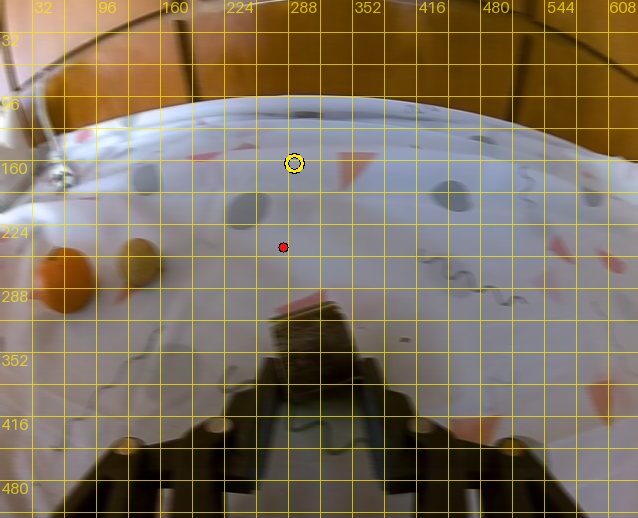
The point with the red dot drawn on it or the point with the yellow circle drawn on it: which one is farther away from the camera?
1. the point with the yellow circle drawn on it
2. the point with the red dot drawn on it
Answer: 1. the point with the yellow circle drawn on it
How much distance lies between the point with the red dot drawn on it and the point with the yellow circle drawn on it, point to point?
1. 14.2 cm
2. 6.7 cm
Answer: 2. 6.7 cm
